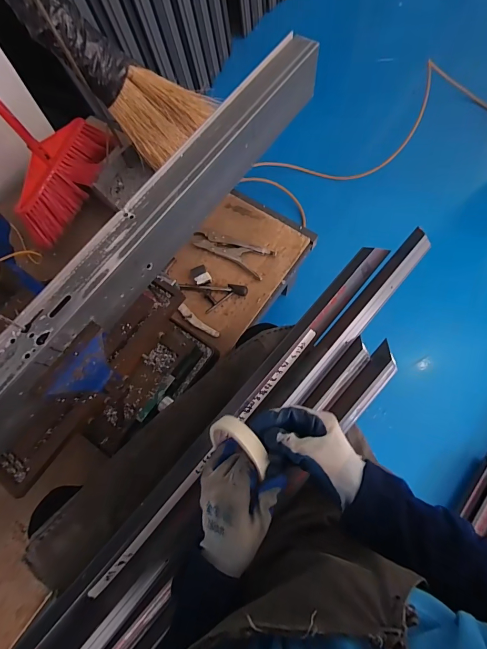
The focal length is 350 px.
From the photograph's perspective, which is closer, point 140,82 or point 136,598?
point 136,598

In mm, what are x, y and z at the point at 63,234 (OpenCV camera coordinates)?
(-453, -225, 869)

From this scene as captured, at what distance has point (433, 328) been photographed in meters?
1.753

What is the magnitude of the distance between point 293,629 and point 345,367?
410 millimetres

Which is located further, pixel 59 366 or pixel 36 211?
pixel 36 211

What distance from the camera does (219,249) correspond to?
85.5cm

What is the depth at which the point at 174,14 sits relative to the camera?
113.7cm

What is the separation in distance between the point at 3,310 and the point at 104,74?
1.735 feet

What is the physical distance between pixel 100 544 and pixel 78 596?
63 mm

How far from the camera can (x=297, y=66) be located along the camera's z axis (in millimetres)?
611

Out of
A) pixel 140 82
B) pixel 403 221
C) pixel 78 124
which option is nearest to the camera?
pixel 140 82

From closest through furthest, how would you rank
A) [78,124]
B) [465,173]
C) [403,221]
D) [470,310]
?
[78,124], [465,173], [403,221], [470,310]

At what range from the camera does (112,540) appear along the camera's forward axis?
0.511 meters

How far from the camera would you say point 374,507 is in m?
0.346

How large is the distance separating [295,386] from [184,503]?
0.252 m

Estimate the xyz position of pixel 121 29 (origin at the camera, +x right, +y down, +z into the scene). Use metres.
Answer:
(-0.357, -0.865, 1.016)

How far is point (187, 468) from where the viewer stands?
1.772ft

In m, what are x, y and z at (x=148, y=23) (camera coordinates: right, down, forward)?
(-0.295, -0.934, 1.074)

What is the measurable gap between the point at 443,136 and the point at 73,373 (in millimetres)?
1514

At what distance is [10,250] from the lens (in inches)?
27.44

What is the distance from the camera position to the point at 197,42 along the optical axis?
4.181ft

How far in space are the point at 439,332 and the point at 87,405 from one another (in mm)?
1713
